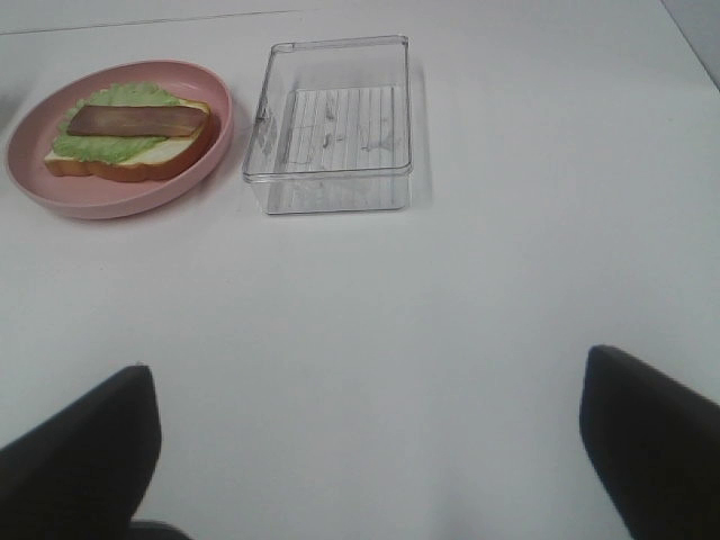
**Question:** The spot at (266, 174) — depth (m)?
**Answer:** 0.438 m.

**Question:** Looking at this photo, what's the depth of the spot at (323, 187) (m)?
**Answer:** 0.442 m.

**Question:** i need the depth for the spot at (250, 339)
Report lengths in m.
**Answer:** 0.392 m.

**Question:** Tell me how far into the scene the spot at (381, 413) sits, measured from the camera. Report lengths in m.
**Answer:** 0.349 m.

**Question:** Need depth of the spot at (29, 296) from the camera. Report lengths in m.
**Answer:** 0.436 m.

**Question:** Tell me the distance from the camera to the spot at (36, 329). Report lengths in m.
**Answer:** 0.416 m.

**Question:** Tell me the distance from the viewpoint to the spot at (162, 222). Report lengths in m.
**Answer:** 0.474 m.

